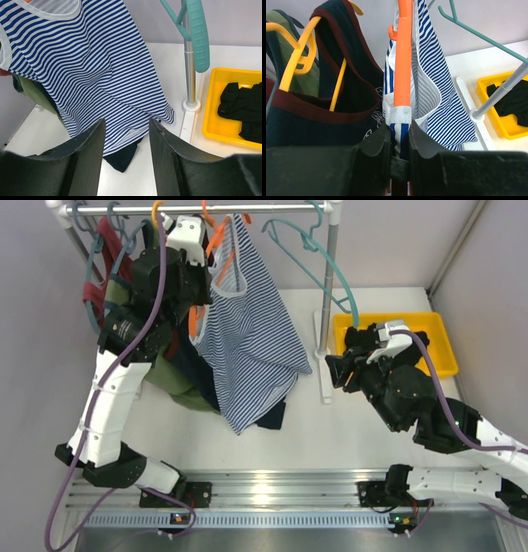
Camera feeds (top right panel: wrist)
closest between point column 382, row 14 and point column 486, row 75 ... Point column 382, row 14
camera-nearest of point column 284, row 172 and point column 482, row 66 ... Point column 284, row 172
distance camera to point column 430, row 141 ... 9 centimeters
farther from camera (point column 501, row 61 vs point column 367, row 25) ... Point column 501, row 61
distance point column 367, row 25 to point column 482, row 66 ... 53 centimeters
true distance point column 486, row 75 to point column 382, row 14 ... 51 centimeters
